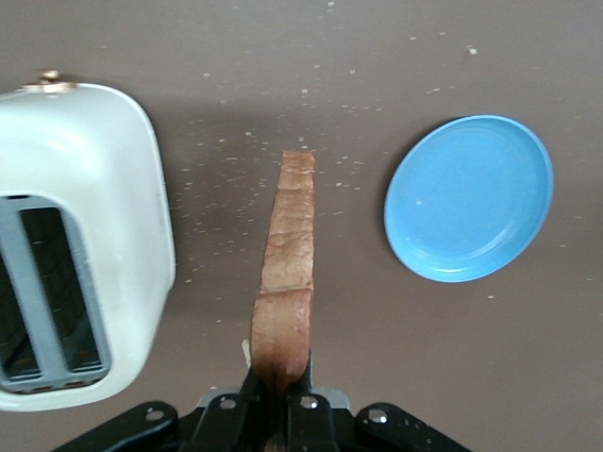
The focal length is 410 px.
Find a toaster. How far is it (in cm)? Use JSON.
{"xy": [70, 194], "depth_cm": 24.8}
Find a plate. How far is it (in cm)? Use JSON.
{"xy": [469, 195], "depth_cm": 47.4}
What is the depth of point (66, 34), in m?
0.356
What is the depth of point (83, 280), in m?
0.271
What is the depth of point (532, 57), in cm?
43.5
